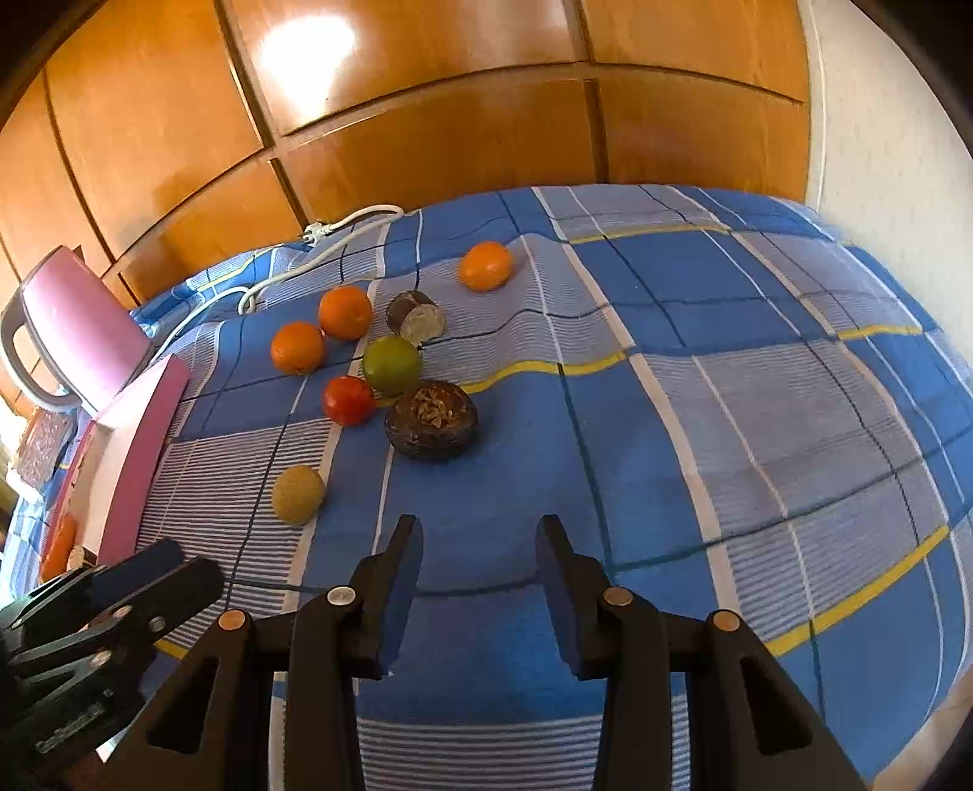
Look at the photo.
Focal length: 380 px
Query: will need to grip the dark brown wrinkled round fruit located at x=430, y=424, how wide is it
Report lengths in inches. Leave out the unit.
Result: 1.7
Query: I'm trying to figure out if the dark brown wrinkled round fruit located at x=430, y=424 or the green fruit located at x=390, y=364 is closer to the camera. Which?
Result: dark brown wrinkled round fruit
